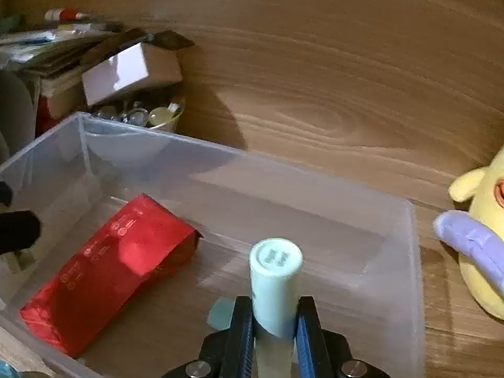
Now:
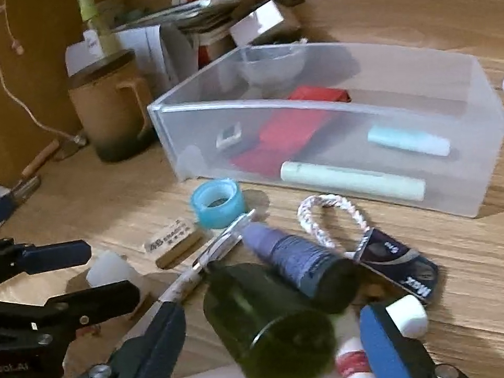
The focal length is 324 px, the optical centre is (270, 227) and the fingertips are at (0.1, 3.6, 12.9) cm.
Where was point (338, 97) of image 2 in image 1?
[182, 236]
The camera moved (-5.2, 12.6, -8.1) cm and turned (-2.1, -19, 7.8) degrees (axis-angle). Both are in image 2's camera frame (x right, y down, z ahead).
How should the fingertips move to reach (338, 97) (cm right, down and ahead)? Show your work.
In image 1: (182, 236)
Lens distortion: too large to triangulate
Estimated depth ≈ 28.8 cm
Right of the camera ≈ 6.5 cm
Down from the camera ≈ -12.5 cm
From the fingertips = (right, down, depth) - fingertips = (6.5, -12.5, 28.8) - (0.1, 3.6, 12.9) = (6.4, -16.1, 15.9) cm
Between the fingers? no
